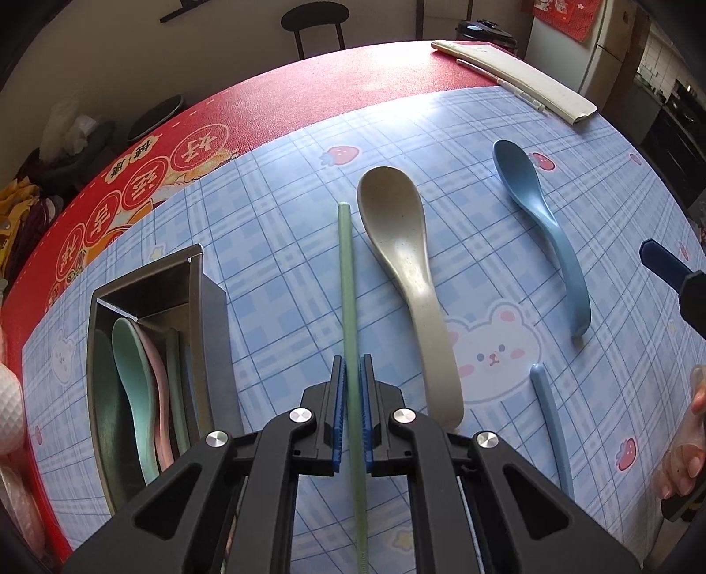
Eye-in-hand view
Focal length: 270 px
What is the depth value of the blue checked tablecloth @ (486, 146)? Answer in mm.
Estimated at 186 millimetres.
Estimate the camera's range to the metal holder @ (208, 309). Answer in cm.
Depth: 11.9 centimetres.
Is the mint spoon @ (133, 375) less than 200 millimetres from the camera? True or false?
true
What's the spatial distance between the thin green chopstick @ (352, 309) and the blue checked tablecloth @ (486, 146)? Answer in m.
approx 0.182 metres
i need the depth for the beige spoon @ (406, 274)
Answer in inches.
Depth: 5.1 inches.
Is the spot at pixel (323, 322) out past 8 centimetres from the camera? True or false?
true
